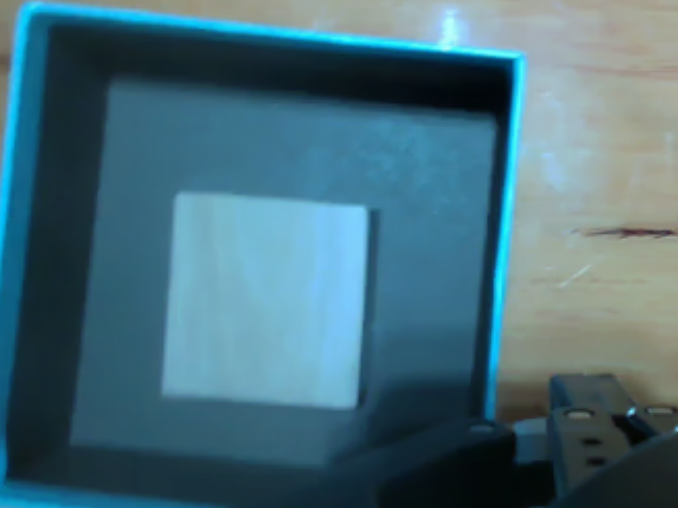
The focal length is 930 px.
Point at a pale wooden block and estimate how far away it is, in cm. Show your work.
Position in the image: (268, 280)
Edge pixels: (170, 294), (364, 307)
Span in the image = √((364 − 170)² + (307 − 294)²) = 194 px
True span ≈ 5.8 cm
Distance from the camera = focal length × true span / span in the image = 930 × 5.8 / 194 = 27.8 cm
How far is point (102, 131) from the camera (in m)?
0.338
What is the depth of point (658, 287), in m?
0.340
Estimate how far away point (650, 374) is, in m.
0.338
